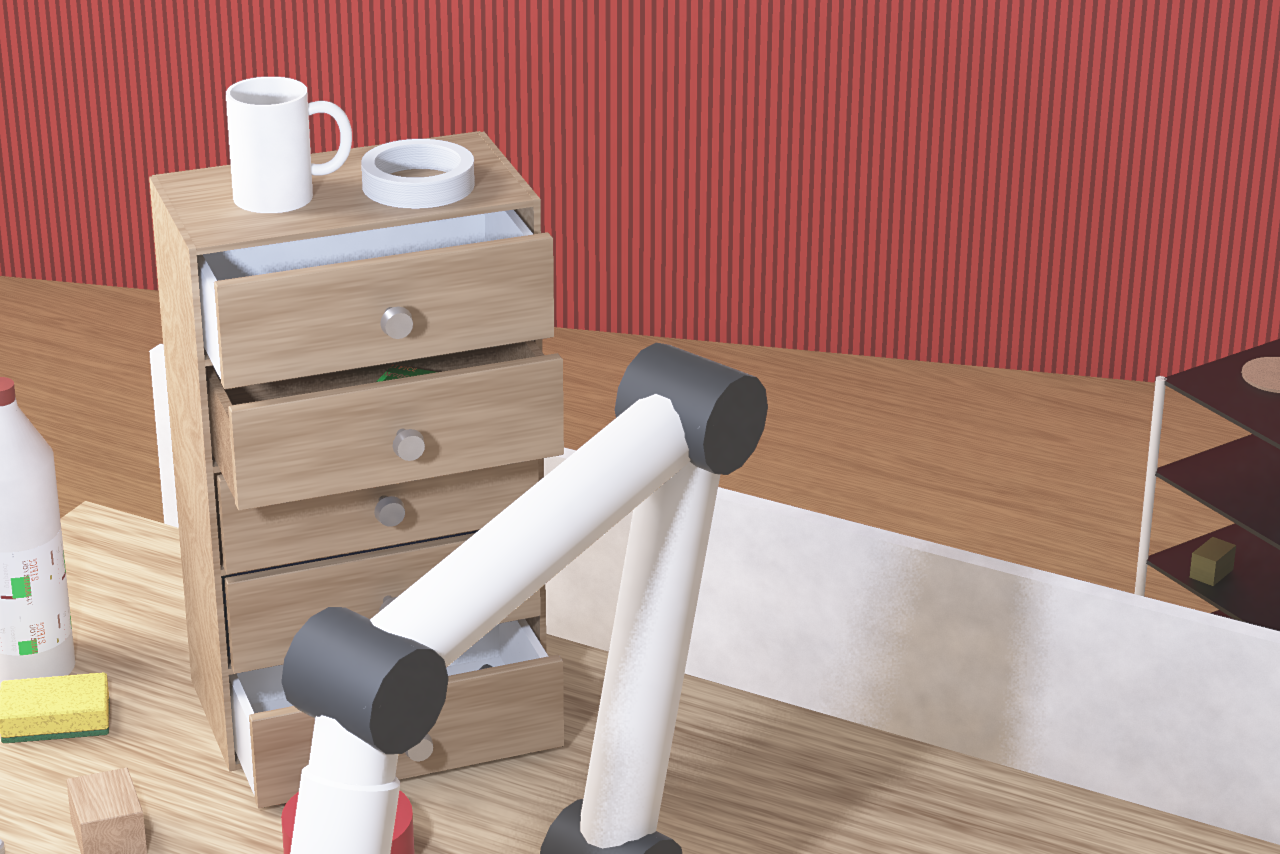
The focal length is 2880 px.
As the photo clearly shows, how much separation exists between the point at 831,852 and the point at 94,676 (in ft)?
2.403

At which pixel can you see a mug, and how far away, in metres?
(276, 143), 2.455 metres

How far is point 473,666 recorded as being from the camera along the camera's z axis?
9.220 feet

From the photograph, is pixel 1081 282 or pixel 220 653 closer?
pixel 220 653

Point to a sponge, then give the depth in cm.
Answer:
(54, 708), 270.5 cm

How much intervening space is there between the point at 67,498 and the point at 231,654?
2.199 m

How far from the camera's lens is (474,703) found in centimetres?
263.5

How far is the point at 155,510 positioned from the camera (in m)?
4.694

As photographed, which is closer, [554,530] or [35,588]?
[554,530]

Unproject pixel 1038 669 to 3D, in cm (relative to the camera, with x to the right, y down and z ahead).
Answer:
(38.8, 23.6, 279.9)

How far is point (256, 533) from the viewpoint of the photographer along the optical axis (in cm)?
255.0

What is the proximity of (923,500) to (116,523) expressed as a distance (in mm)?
1952

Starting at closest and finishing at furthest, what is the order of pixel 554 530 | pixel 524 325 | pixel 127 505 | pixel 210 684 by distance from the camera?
pixel 554 530
pixel 524 325
pixel 210 684
pixel 127 505

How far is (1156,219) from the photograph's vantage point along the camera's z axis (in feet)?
16.284

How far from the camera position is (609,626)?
303.5 cm

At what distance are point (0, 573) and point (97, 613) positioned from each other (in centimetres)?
20.1

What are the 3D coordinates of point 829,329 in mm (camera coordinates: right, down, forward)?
(342, -176, 5186)

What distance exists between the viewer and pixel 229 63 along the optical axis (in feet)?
16.981

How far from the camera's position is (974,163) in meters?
4.982
